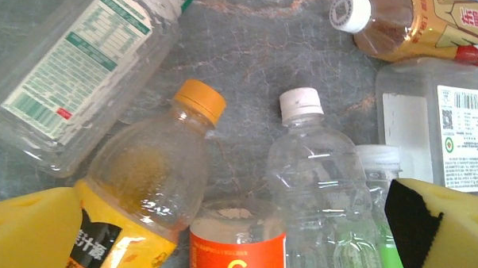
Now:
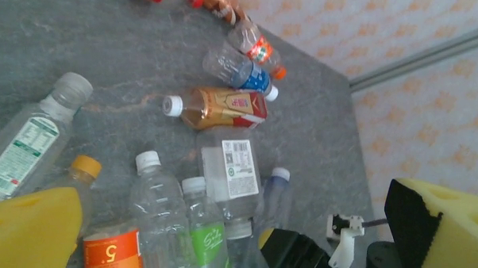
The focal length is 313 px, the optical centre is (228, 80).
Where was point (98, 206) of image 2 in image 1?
[216, 167]
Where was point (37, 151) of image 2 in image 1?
[110, 58]
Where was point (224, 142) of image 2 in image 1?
[440, 89]
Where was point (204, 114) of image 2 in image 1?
[410, 33]
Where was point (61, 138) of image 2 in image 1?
[158, 43]
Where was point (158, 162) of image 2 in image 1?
[319, 110]
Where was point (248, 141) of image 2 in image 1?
out of view
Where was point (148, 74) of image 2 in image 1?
out of view
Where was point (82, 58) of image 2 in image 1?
out of view
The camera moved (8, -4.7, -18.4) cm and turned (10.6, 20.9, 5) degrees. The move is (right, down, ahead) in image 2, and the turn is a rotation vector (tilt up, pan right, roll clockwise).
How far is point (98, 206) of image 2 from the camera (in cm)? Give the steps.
Same point in image 1: (216, 167)
Lens distortion: small
Corrected for the turn = (216, 167) rotated by (-10.6, -20.9, -5) degrees = (101, 251)
Parallax in y = 251 − 206 = 45 px
Pixels from centre = 251 − 80 = 171 px
Depth = (focal length × move down − pixels from centre × move ahead) / parallax = (313 × (-4.7) − 171 × (-18.4)) / 45 = (-1471.1 − (-3146.4)) / 45 = 1675.3 / 45 = 37.2 cm
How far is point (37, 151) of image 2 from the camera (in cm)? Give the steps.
Same point in image 1: (110, 58)
Lens distortion: small
Corrected for the turn = (110, 58) rotated by (-10.6, -20.9, -5) degrees = (-51, 138)
Parallax in x = -51 − 37 = -88 px
Pixels from centre = -51 − 228 = -279 px
Depth = (focal length × move right − pixels from centre × move ahead) / parallax = (313 × 8 − (-279) × (-18.4)) / (-88) = (2504 − 5133.6) / (-88) = -2629.6 / (-88) = 29.9 cm
